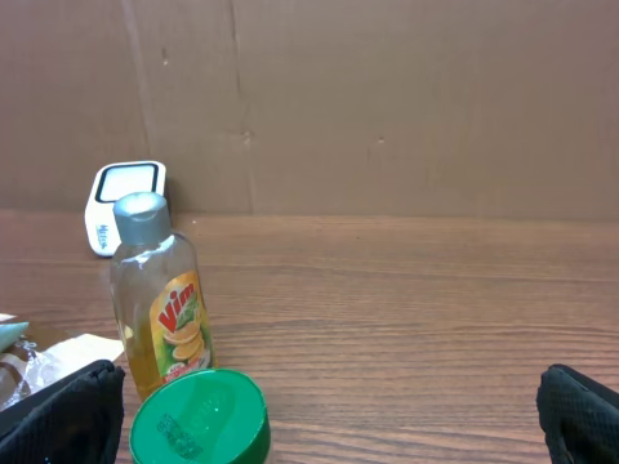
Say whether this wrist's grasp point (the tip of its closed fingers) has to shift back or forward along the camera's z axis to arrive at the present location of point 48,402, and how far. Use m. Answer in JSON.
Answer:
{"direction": "back", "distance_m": 0.021}

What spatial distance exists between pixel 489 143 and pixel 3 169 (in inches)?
29.33

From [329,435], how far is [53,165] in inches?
24.16

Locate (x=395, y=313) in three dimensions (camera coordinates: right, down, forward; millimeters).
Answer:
(86, 82, 413)

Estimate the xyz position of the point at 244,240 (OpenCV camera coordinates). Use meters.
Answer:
(-0.087, 0.011, 0.574)

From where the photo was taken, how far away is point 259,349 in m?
0.376

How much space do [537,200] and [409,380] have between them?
1.277 ft

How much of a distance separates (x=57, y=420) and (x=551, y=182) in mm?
634

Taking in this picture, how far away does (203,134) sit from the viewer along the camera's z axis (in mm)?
615

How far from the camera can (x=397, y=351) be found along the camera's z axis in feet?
1.200

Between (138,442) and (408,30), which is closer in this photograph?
(138,442)

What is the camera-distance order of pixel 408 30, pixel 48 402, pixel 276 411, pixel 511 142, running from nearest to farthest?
pixel 48 402 < pixel 276 411 < pixel 408 30 < pixel 511 142

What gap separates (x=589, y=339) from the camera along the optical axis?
0.363m

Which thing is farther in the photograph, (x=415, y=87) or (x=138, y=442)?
(x=415, y=87)

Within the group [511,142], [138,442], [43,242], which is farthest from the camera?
[43,242]

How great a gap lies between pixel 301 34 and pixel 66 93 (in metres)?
0.351

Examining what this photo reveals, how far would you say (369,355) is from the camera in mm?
363

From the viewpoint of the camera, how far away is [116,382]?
93 mm

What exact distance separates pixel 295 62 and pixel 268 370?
391 millimetres

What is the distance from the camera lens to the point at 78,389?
80 millimetres

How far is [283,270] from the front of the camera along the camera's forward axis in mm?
499

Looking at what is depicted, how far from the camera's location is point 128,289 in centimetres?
26.9

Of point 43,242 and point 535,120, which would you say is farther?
point 43,242

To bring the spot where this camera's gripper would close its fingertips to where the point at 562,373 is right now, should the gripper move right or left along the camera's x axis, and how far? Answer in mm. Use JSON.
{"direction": "right", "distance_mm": 46}

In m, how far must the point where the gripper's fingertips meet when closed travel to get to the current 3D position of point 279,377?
0.267

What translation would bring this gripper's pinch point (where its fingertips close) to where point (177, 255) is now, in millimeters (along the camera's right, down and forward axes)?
(-92, -19, 184)

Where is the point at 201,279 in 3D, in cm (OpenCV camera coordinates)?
(-12.2, 5.4, 48.9)
